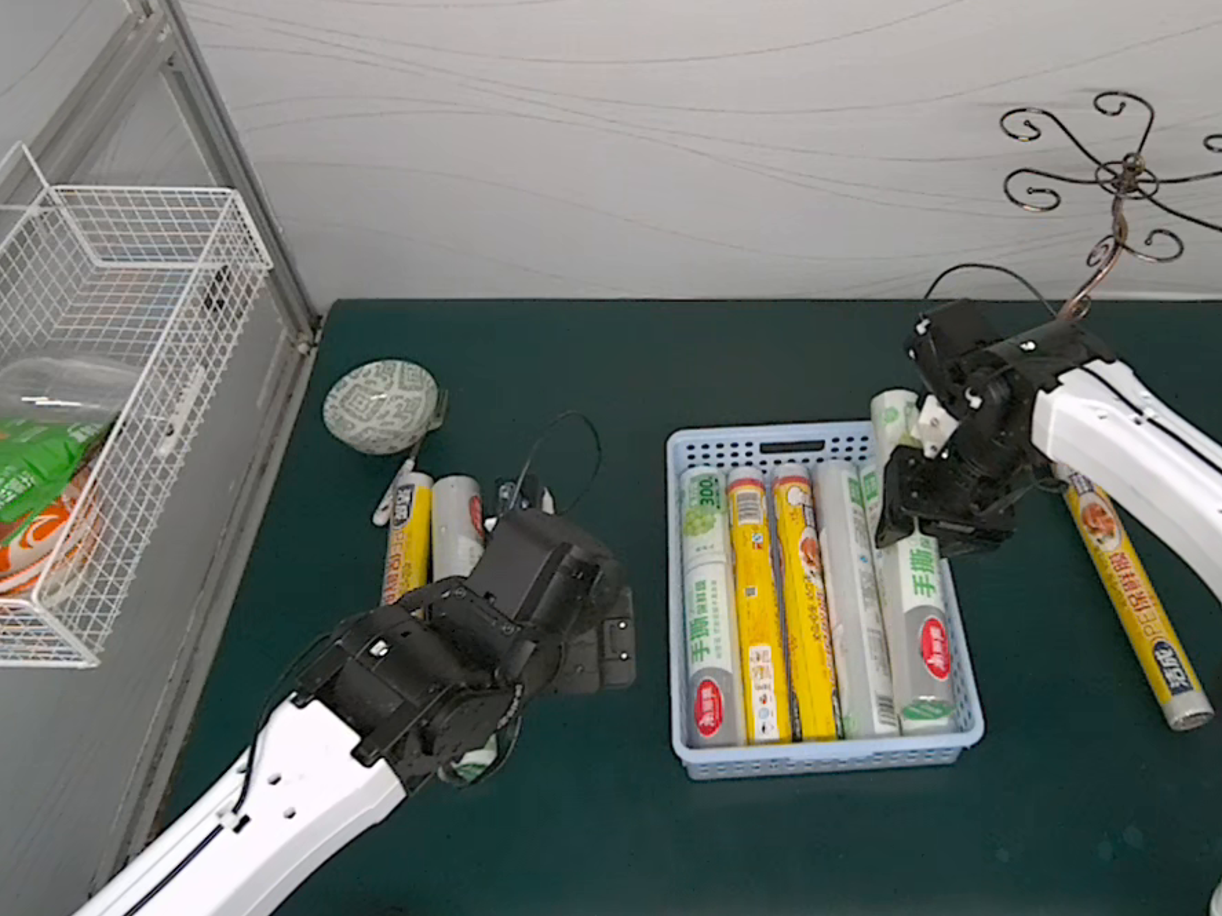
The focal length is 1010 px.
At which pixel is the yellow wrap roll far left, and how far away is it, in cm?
(411, 497), 101.3 cm
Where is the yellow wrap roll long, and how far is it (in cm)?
(755, 568), 96.3 cm
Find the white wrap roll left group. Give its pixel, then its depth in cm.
(843, 531), 98.1 cm
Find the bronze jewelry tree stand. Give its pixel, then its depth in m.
(1126, 177), 0.904 m
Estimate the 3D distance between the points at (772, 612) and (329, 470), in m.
0.499
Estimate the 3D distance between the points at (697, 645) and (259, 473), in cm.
57.2
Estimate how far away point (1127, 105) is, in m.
0.970
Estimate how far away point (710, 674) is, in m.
0.888
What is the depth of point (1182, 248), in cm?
82.3
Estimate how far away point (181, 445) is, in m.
0.703
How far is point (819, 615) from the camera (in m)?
0.935
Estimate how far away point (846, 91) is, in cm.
103.3
